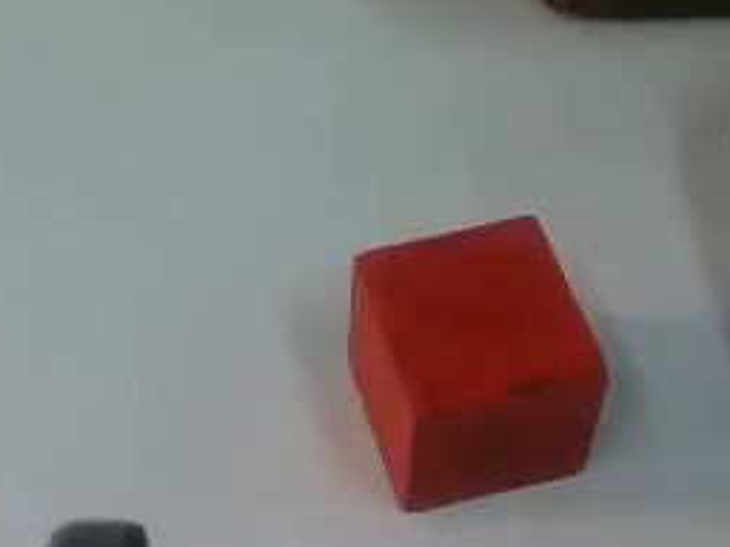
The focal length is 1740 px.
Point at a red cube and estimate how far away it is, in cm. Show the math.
Location: (477, 354)
Edge pixels: (448, 235), (506, 488)
Apparent size = √((506 − 448)² + (488 − 235)²) = 260 px
True size ≈ 6.5 cm
Depth = focal length × true size / apparent size = 1740 × 6.5 / 260 = 43.5 cm
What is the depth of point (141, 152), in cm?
51.9
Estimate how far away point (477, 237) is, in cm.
43.7
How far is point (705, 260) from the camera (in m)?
0.49
